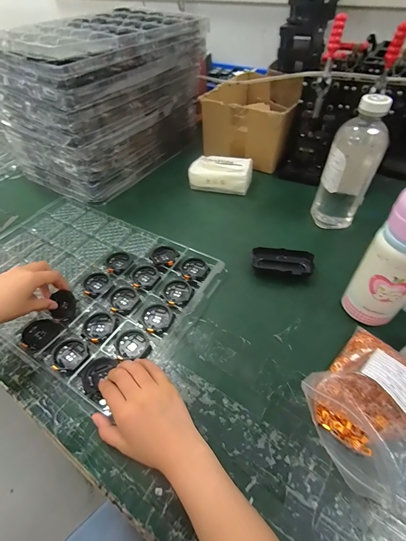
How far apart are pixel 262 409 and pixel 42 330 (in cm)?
35.3

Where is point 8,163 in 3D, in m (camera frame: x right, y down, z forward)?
(-0.558, -0.306, 0.792)

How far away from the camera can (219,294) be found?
47.9 cm

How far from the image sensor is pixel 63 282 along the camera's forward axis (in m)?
0.44

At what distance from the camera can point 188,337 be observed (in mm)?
427

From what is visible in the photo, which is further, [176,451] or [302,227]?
[302,227]

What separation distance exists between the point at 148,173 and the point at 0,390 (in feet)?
3.61

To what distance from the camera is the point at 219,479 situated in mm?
277

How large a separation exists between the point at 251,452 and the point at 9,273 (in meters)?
0.39

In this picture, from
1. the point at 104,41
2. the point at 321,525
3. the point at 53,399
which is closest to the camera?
the point at 321,525

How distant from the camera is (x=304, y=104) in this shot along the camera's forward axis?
641 mm

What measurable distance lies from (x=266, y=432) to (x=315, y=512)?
85mm

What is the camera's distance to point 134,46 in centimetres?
55.9

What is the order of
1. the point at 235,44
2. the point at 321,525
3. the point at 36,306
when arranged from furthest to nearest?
1. the point at 235,44
2. the point at 36,306
3. the point at 321,525

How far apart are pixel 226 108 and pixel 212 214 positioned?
26.6cm

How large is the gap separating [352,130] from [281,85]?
51.8 centimetres

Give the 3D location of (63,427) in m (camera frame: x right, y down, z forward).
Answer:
(-0.177, 0.199, 0.351)

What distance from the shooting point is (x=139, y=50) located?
1.865 feet

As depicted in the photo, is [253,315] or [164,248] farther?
[164,248]

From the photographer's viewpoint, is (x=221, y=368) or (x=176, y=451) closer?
(x=176, y=451)

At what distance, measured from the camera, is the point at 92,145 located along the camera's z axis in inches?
22.76

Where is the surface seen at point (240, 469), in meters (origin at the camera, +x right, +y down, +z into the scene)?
(0.043, 0.229, 0.317)

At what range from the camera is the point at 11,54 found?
51.6 centimetres
